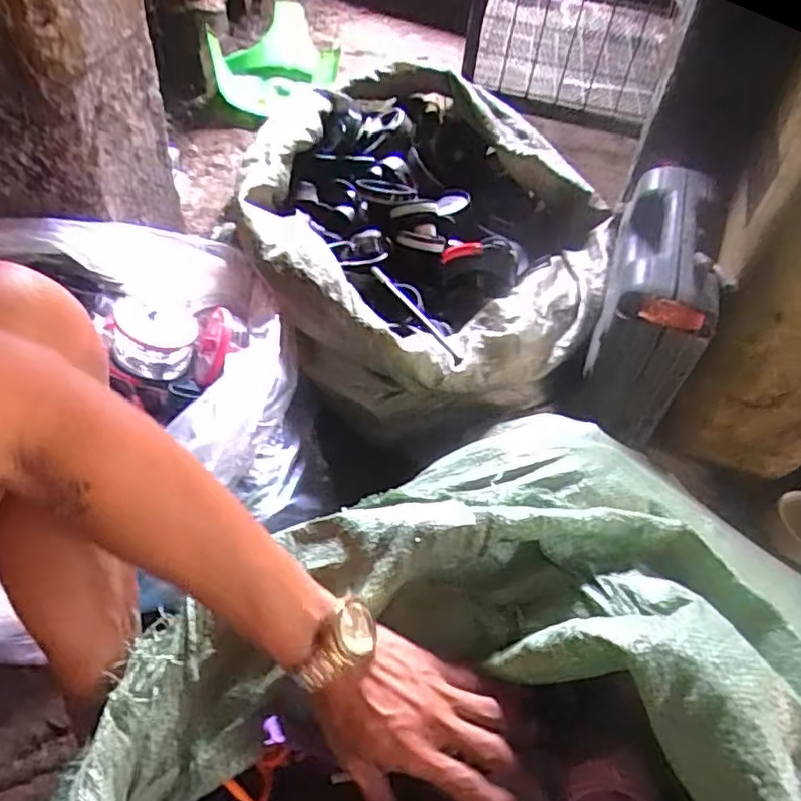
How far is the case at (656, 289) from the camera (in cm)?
85.3
